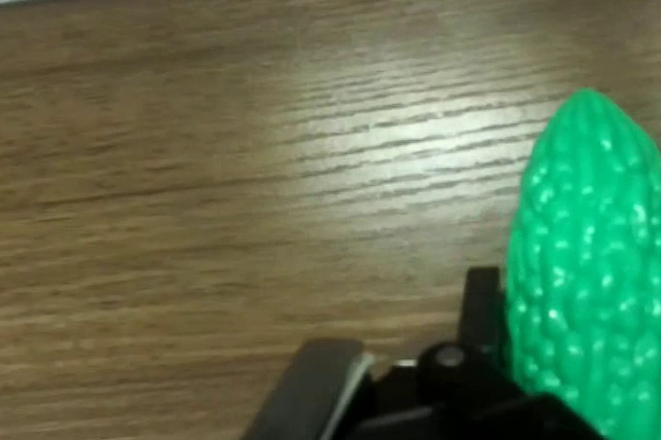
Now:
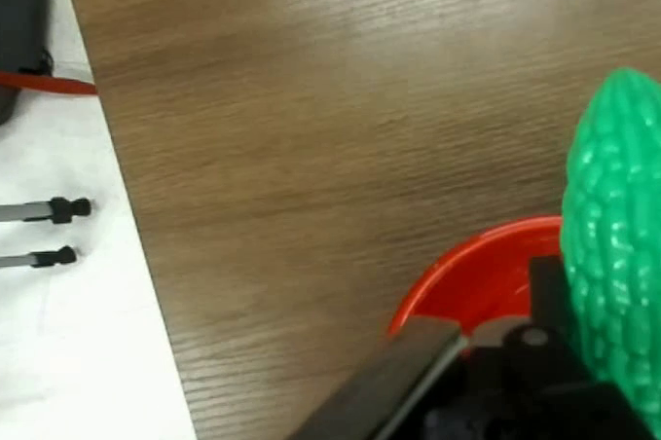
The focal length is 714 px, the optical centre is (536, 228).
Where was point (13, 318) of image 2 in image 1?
out of view
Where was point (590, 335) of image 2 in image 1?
moved
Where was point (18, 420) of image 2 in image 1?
out of view
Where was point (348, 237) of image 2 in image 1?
out of view
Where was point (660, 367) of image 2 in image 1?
moved
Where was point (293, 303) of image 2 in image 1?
out of view
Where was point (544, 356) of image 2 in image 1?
on the gripper
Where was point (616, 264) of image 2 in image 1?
moved
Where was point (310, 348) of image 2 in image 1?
out of view
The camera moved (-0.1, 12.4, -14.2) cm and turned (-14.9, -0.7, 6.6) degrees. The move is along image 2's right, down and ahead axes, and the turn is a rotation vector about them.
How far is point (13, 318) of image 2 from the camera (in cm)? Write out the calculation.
Match in image 1: out of view, so can't triangulate
Depth by eye ≈ 111.3 cm
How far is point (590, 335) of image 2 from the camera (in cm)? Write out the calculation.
Match in image 1: it moved, so can't triangulate
Depth by eye ≈ 14.9 cm
